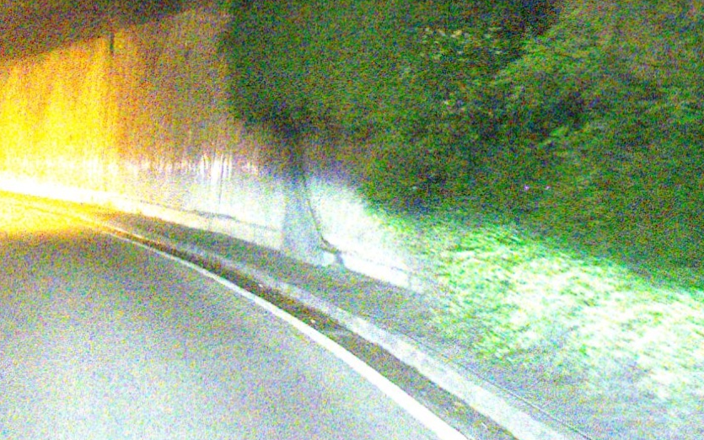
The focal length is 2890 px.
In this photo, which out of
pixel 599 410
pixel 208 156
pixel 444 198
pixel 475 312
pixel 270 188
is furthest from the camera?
pixel 208 156

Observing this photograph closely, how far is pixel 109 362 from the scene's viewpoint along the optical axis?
65.5ft

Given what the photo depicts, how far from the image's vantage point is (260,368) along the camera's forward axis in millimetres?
19689

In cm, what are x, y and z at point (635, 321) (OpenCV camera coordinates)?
(142, 51, 1460)

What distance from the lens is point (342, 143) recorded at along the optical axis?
35473 millimetres

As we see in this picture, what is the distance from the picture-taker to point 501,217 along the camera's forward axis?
21011mm

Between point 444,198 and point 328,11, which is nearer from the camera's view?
point 444,198

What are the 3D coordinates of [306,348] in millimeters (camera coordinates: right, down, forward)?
(-345, 968, 21897)

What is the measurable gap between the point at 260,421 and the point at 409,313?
337 inches

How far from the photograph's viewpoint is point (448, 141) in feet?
73.1

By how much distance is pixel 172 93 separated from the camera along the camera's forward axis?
56.4 m

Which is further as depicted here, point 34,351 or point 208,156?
point 208,156

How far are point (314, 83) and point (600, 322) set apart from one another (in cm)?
1723

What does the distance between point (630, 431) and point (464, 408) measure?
8.54 feet

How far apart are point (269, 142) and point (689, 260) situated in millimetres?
28728

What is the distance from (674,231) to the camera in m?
14.3

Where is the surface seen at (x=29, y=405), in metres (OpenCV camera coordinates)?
(-1.86, 1.07, 16.68)

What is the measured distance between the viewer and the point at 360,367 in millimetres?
20049

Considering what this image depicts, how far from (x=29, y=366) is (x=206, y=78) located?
32.2 m

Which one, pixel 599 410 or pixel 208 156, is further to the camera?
pixel 208 156

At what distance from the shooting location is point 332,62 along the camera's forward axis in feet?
102

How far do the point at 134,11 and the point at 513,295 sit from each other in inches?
1728

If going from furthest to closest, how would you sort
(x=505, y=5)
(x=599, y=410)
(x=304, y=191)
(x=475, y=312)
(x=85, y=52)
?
(x=85, y=52) → (x=304, y=191) → (x=505, y=5) → (x=475, y=312) → (x=599, y=410)
